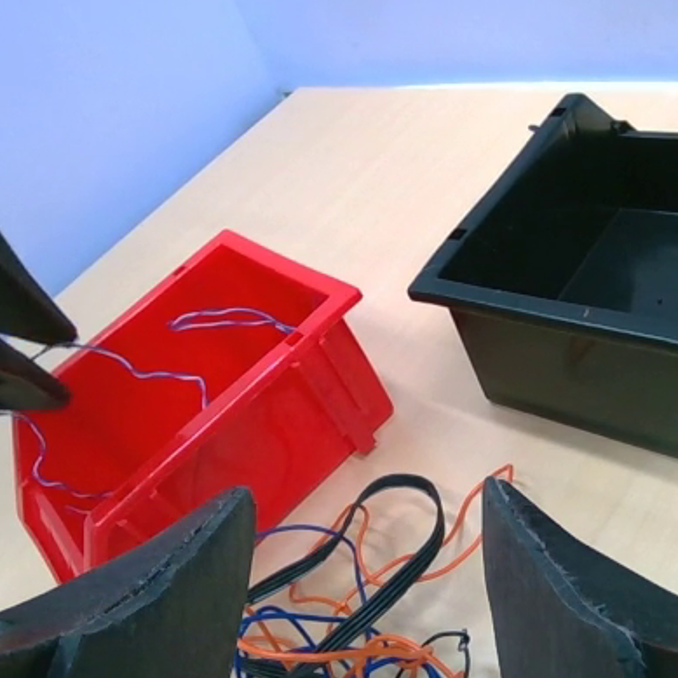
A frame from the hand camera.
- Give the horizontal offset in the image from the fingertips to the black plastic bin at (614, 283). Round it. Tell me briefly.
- I'd say 5 inches to the right.
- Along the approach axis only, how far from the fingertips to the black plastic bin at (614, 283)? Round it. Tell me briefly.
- Around 7 inches to go.
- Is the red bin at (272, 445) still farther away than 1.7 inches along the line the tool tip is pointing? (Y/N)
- Y
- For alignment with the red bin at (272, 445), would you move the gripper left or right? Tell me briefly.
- Should be left.
